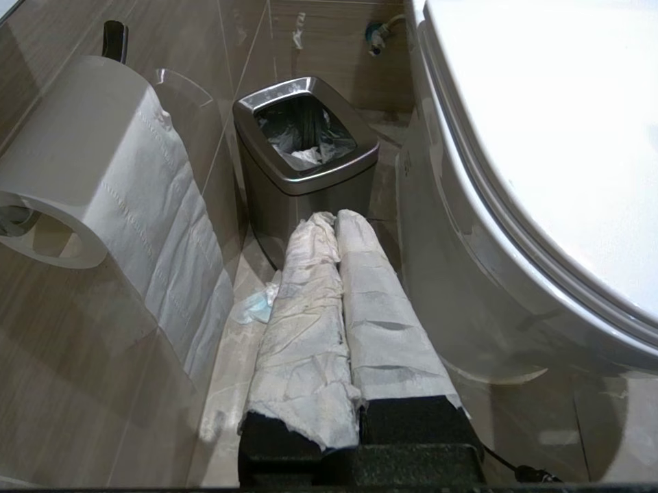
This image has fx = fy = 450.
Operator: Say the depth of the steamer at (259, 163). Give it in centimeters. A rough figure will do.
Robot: Not in frame
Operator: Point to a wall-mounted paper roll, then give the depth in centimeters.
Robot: (118, 177), 22 cm
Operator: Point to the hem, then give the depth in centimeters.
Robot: No hem in view
